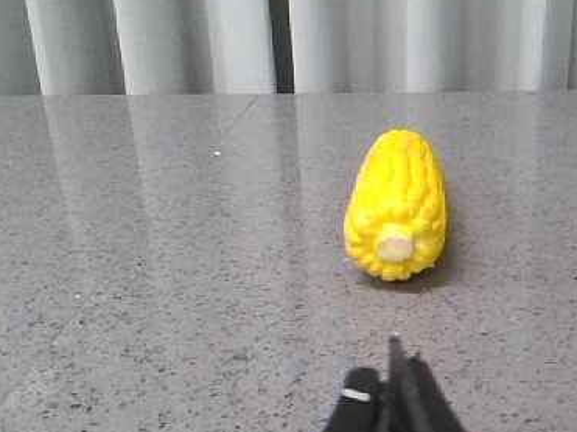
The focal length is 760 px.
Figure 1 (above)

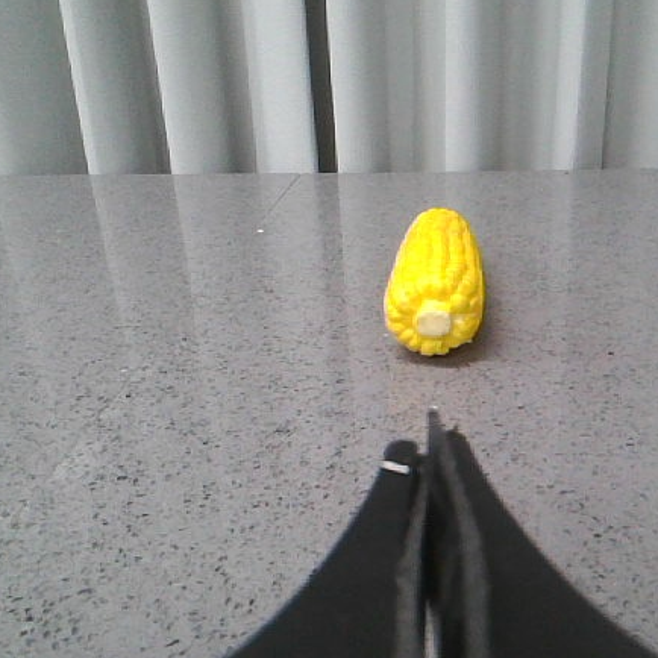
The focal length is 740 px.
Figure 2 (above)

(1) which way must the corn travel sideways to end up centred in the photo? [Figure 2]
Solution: left
